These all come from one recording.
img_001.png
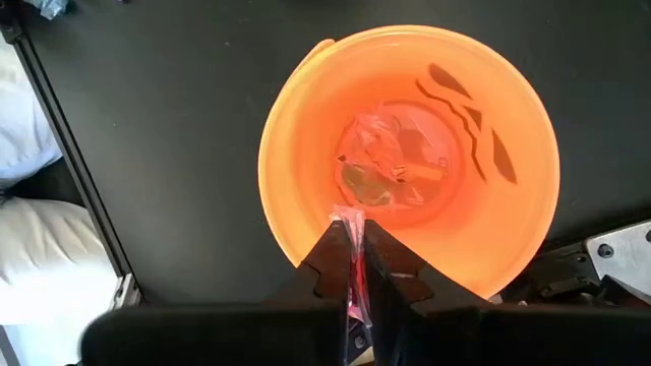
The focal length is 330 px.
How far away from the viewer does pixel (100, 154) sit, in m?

Close to 0.34 meters.

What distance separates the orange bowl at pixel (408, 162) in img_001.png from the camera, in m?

0.27 meters or so.

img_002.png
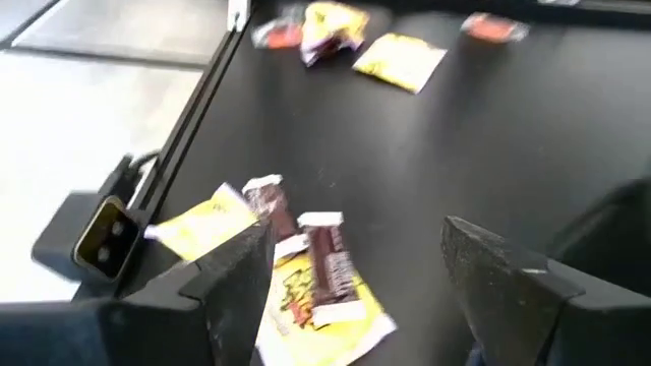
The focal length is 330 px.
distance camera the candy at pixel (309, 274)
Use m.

Depth: 0.21 meters.

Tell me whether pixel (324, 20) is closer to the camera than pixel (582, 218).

no

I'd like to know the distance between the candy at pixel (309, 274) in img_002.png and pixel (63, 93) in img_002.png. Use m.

Estimated: 1.74 meters.

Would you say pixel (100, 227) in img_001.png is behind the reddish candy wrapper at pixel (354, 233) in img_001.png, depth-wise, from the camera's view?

yes

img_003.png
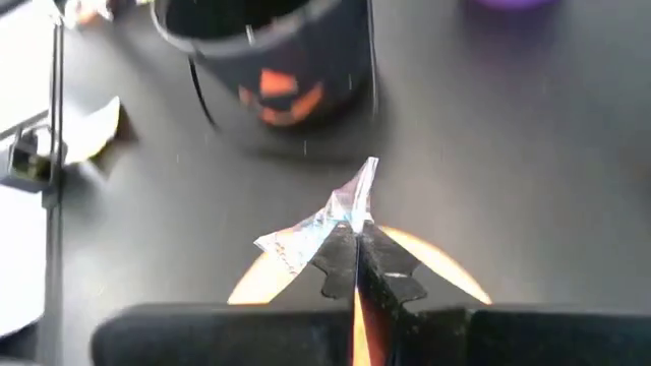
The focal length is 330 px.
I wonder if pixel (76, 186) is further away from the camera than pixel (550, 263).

yes

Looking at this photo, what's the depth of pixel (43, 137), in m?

I'd estimate 0.43 meters.

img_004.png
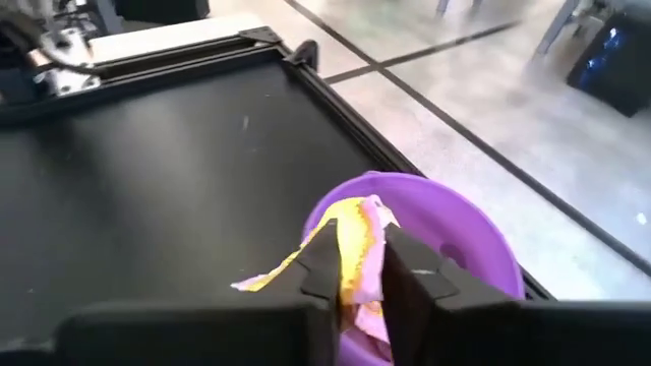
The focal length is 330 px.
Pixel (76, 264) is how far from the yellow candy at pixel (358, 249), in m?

I get 0.34 meters.

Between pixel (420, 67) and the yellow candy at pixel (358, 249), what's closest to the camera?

The yellow candy at pixel (358, 249) is nearer.

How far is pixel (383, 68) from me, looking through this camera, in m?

Somewhere near 2.19 meters.

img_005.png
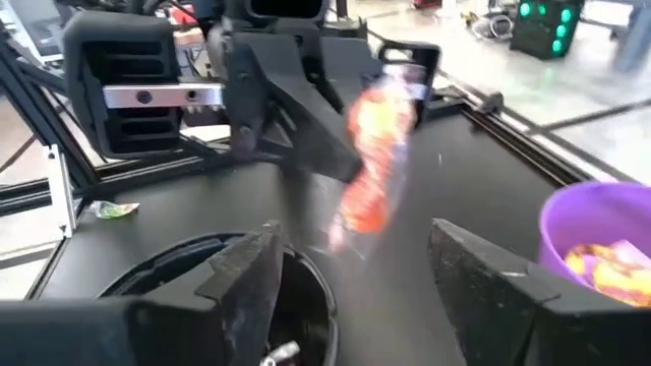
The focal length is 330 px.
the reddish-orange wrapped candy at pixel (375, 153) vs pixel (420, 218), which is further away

The more distant is pixel (420, 218).

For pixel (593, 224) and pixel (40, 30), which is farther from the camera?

Looks like pixel (40, 30).

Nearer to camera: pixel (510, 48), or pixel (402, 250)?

The nearer one is pixel (402, 250).

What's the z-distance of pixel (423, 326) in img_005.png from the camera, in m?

It's 0.33 meters away.

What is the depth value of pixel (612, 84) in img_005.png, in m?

Around 2.42 meters.

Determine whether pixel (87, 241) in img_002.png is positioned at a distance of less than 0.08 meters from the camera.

no

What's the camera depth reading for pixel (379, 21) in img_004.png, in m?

It's about 2.68 meters away.

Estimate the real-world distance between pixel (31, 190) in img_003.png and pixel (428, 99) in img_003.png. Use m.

About 0.46 meters apart.

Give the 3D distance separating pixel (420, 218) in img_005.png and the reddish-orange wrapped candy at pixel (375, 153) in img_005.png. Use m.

I get 0.35 meters.

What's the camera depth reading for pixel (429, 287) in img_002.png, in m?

Its depth is about 0.23 meters.

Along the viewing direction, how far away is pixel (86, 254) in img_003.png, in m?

Around 0.35 meters.

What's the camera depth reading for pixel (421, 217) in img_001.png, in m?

Close to 0.27 meters.

